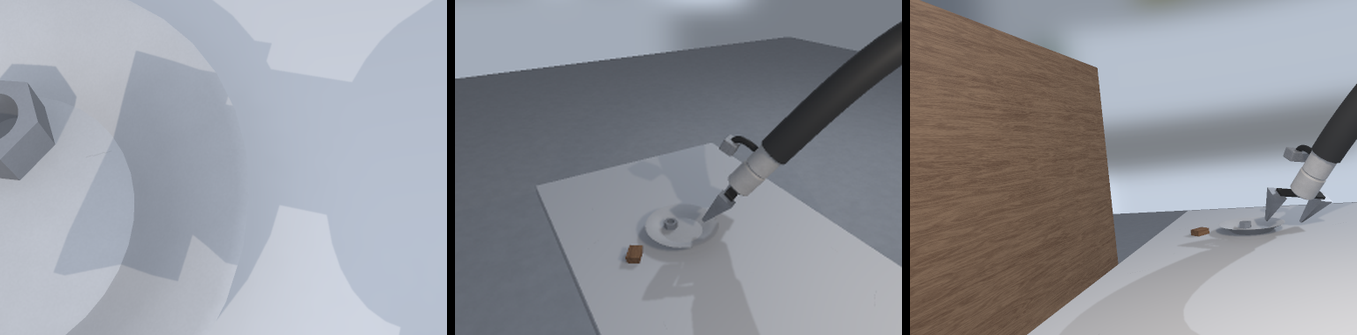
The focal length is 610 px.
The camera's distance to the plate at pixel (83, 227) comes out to 16.8 cm.
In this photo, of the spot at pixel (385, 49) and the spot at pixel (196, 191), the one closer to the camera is the spot at pixel (196, 191).
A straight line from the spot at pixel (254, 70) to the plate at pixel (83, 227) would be 7.1 cm long.
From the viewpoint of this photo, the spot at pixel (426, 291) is 15.3 cm away.
